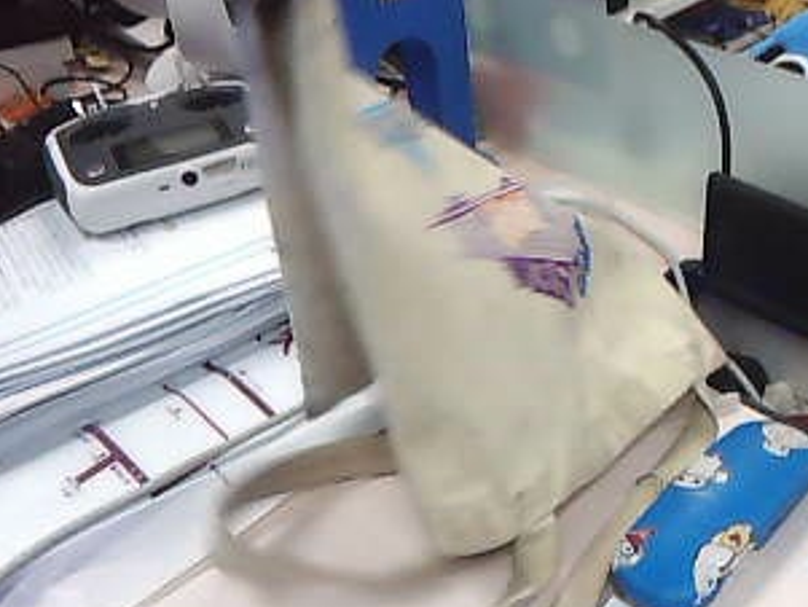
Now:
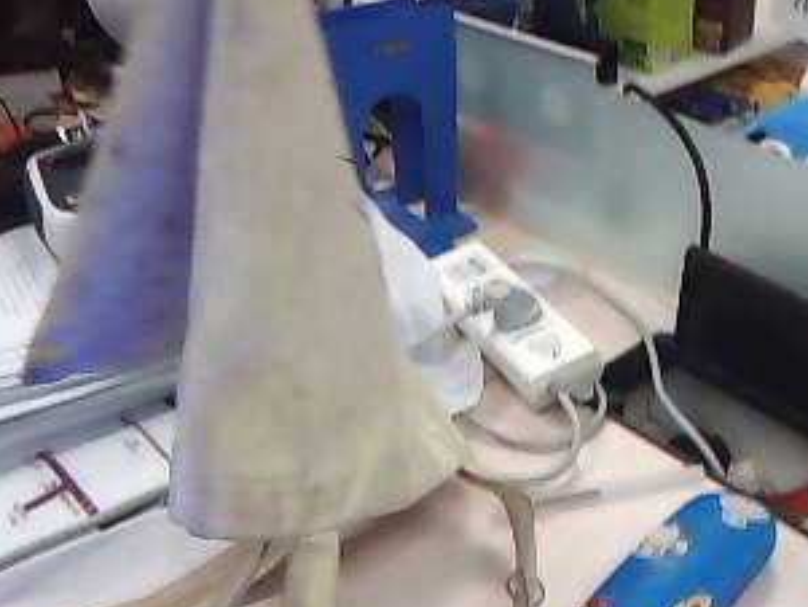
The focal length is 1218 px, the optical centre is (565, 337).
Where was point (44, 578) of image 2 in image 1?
[103, 547]
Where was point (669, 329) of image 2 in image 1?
[697, 256]
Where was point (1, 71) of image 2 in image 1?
[13, 42]
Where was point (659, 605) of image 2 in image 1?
[698, 536]
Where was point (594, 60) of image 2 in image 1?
out of view
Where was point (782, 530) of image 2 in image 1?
out of view
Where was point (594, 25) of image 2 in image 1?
out of view
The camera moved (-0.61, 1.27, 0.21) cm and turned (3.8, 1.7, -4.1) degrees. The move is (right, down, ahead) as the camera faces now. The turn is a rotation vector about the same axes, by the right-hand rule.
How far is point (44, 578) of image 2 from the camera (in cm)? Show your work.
Match in image 1: (103, 547)
Lens distortion: small
Without the rotation = (103, 547) rotated by (-3.8, -1.7, 4.1) degrees = (38, 598)
Disparity in y = 598 - 578 = 20 px
Pixels from centre = 598 - 337 = 261 px
Depth = (focal length · move down - pixels from centre · move ahead) / disparity = (1218 · 1.27 - 261 · 0.21) / 20 = (1546.86 - 54.81) / 20 = 1492.05 / 20 = 74.6 cm
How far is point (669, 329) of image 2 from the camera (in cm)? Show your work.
Match in image 1: (697, 256)
Lens distortion: small
Without the rotation = (697, 256) rotated by (-3.8, -1.7, 4.1) degrees = (663, 345)
Disparity in y = 345 - 329 = 16 px
Pixels from centre = 345 - 337 = 8 px
Depth = (focal length · move down - pixels from centre · move ahead) / disparity = (1218 · 1.27 - 8 · 0.21) / 16 = (1546.86 - 1.68) / 16 = 1545.18 / 16 = 96.6 cm
